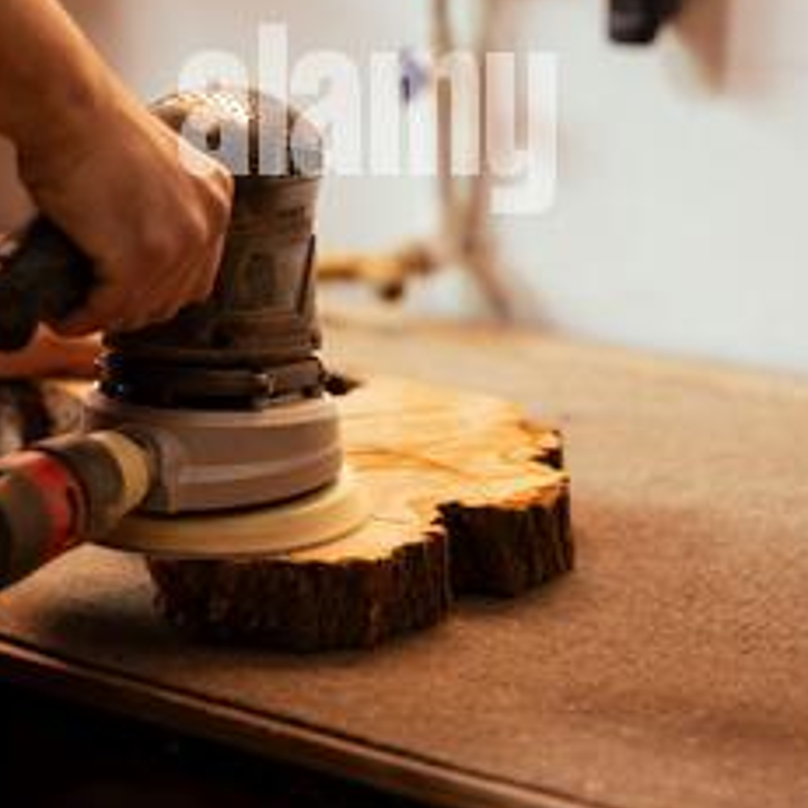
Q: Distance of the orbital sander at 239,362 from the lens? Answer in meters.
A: 1.56
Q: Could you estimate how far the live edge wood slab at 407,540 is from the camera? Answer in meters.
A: 1.57
